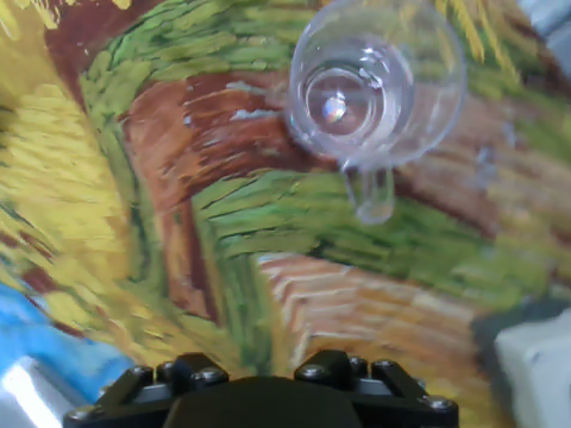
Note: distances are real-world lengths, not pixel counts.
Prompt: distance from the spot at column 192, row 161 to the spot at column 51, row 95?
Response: Looks like 11.3 cm.

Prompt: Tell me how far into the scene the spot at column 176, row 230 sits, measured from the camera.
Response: Roughly 40.6 cm.

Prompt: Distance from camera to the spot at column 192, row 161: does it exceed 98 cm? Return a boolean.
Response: false

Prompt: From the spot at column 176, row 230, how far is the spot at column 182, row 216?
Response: It comes to 1.1 cm.

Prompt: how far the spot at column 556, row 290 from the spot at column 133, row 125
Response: roughly 34.9 cm

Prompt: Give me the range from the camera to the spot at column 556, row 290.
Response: 42.7 cm, roughly.

